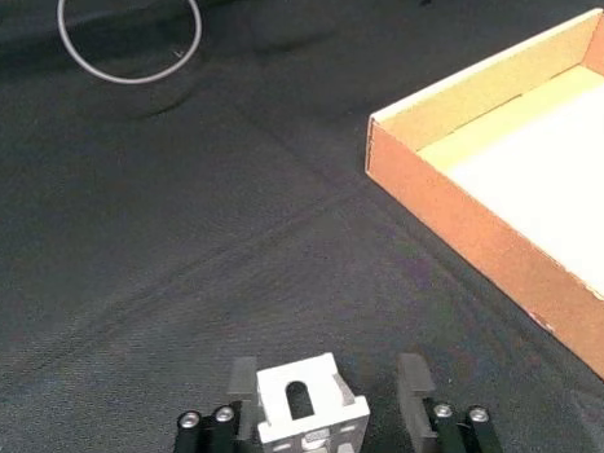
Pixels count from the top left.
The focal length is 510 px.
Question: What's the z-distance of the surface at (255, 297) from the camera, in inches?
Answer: 9.4 inches

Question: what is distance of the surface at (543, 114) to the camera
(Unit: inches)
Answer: 12.6 inches

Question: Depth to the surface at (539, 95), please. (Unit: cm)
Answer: 33.4 centimetres

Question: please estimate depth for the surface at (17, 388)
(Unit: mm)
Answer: 210 millimetres

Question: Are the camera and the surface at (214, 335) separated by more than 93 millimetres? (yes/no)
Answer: Yes

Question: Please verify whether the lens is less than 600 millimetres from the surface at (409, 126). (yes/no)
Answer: Yes

